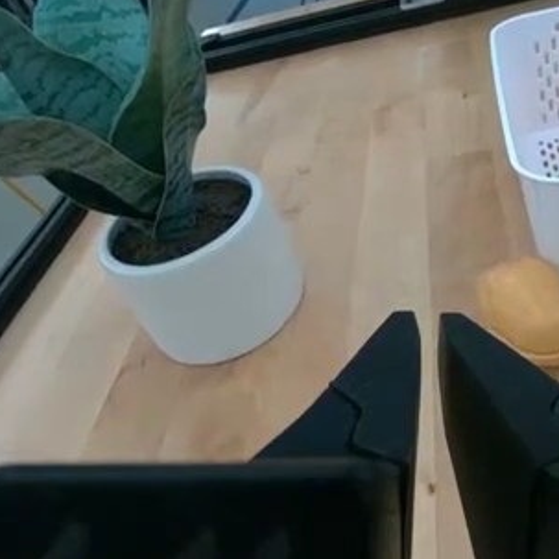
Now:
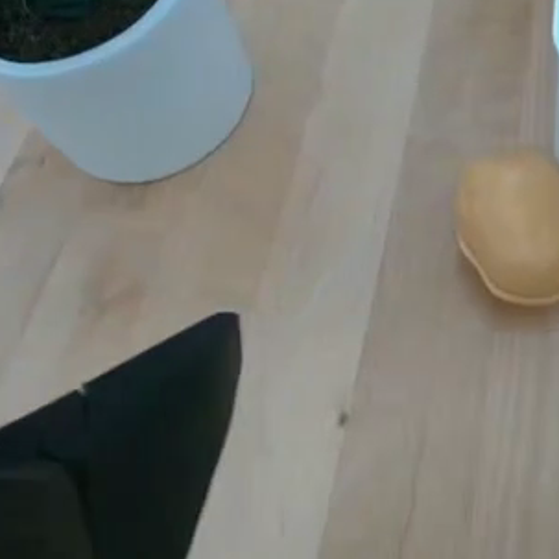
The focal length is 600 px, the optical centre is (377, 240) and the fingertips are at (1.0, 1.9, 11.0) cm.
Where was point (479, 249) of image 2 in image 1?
[504, 328]
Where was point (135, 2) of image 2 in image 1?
[224, 222]
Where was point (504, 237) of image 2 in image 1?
[519, 310]
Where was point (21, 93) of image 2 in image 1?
[147, 290]
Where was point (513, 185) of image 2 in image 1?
[516, 277]
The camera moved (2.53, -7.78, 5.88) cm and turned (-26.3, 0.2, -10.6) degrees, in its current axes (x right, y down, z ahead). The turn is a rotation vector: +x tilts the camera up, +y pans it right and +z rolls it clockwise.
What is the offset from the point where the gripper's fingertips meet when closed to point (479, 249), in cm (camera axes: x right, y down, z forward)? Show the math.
Match in image 1: (504, 328)
Lens distortion: small
Without the rotation = (504, 328) rotated by (26.3, -0.2, 10.6) degrees = (513, 70)
Shift in y = 70 − 249 = -179 px
Pixels from centre = 70 − 240 = -170 px
Depth = (focal length × move down − pixels from centre × move ahead) / shift = (600 × (-7.78) − (-170) × 5.88) / (-179) = (-4668 − (-999.6)) / (-179) = -3668.4 / (-179) = 20.5 cm
Right of the camera = (x − centre x) × depth / focal length = (479 − 377) × 20.5 / 600 = 3.5 cm
Down from the camera = (y − centre y) × depth / focal length = (249 − 240) × 20.5 / 600 = 0.3 cm
Offset = (right, down, depth) − fingertips = (3.5, 0.3, 20.5) − (1.0, 1.9, 11.0) = (2.5, -1.6, 9.5) cm
Between the fingers? no
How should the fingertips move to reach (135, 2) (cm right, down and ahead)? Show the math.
Match in image 1: (224, 222)
Lens distortion: small
Without the rotation = (224, 222) rotated by (26.3, -0.2, 10.6) degrees = (235, -112)
Shift in y = -112 − 2 = -114 px
Pixels from centre = -112 − 240 = -352 px
Depth = (focal length × move down − pixels from centre × move ahead) / shift = (600 × (-7.78) − (-352) × 5.88) / (-114) = (-4668 − (-2069.76)) / (-114) = -2598.24 / (-114) = 22.8 cm
Right of the camera = (x − centre x) × depth / focal length = (135 − 377) × 22.8 / 600 = -9.2 cm
Down from the camera = (y − centre y) × depth / focal length = (2 − 240) × 22.8 / 600 = -9.0 cm
Offset = (right, down, depth) − fingertips = (-9.2, -9.0, 22.8) − (1.0, 1.9, 11.0) = (-10.2, -10.9, 11.8) cm
Between the fingers? no
